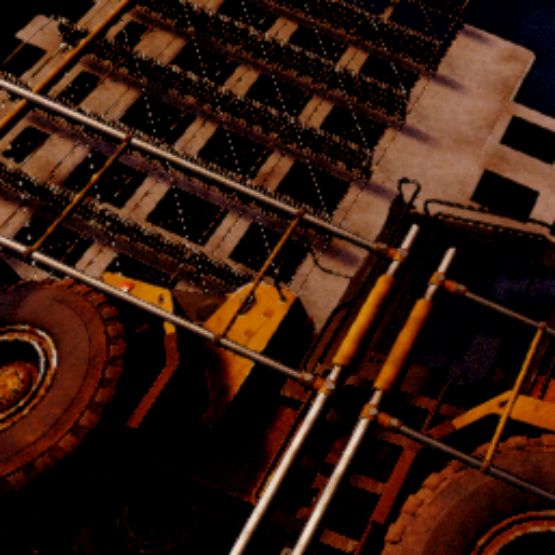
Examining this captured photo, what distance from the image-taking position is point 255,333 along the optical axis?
19.4 ft

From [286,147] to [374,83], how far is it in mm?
5147

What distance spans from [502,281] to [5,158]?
30.9m

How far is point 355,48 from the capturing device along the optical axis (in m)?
37.2

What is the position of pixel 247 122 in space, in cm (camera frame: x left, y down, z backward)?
(108, -704, -3438)

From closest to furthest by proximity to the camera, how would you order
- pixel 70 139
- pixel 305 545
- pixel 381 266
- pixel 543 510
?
pixel 305 545 < pixel 543 510 < pixel 381 266 < pixel 70 139

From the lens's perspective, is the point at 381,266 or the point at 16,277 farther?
the point at 16,277

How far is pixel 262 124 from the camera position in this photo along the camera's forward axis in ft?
111

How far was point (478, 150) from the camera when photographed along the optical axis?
33.4 metres

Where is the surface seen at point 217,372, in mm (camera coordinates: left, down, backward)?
(457, 794, -5765)

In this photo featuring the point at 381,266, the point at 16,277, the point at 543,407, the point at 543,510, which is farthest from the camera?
the point at 16,277

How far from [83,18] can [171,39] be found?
15.1 feet

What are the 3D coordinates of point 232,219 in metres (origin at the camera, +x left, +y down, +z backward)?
(1.71, -2.37, -31.71)

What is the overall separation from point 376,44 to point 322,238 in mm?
12282

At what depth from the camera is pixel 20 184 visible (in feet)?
101

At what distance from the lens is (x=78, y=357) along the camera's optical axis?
5.23 meters

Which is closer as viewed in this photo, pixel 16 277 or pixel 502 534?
pixel 502 534

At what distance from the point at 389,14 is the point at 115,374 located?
37534 millimetres

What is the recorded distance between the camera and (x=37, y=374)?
5.46 metres

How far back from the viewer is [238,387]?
18.4 ft

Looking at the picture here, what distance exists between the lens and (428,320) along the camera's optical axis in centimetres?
206

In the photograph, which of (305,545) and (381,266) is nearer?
(305,545)

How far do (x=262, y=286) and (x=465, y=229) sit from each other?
6.20ft
